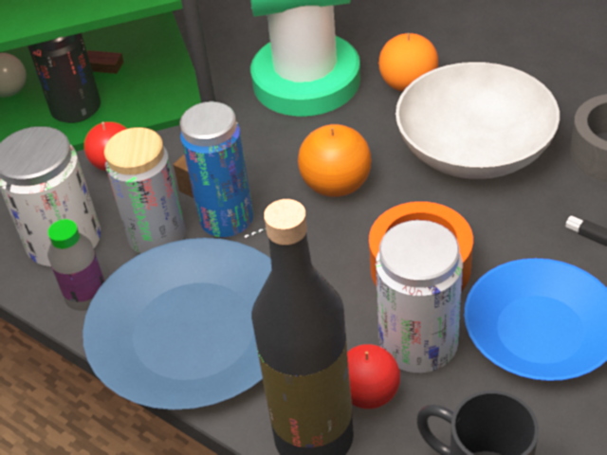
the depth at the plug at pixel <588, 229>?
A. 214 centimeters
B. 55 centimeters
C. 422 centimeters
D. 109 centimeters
D
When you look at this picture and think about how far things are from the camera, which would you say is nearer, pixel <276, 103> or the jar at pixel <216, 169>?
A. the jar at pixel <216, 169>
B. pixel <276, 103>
A
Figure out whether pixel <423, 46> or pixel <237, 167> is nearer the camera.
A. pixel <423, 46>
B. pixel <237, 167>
B
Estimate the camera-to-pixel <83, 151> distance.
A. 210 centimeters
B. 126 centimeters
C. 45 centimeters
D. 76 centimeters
B
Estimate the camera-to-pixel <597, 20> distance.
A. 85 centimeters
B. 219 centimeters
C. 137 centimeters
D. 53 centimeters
C
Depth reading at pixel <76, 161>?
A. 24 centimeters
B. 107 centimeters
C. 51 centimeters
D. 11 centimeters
B
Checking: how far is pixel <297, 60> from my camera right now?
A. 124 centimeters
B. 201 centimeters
A
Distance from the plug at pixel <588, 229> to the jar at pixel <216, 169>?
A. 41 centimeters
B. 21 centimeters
A
